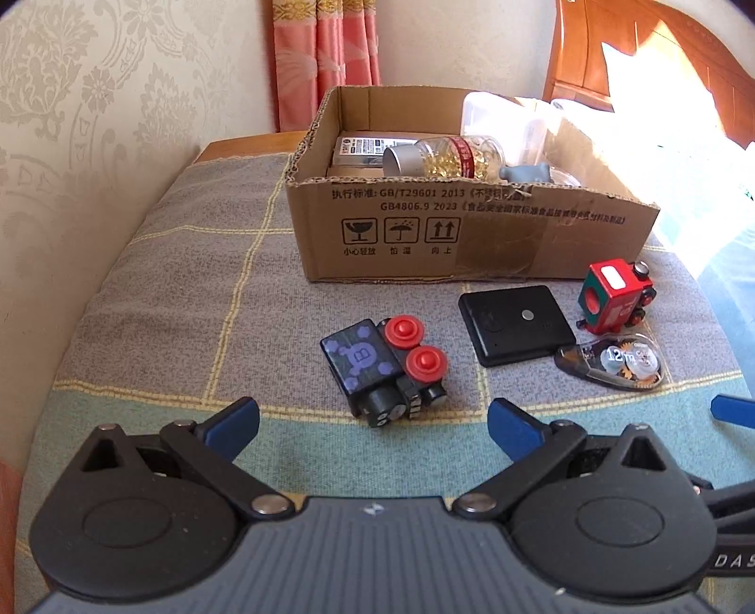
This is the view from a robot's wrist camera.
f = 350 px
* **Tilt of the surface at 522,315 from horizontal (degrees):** 2
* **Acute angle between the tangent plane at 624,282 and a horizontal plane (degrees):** 9
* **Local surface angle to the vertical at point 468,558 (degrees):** 52
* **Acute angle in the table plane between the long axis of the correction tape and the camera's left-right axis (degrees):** 1
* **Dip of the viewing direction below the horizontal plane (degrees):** 50
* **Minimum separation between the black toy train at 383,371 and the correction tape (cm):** 7.5
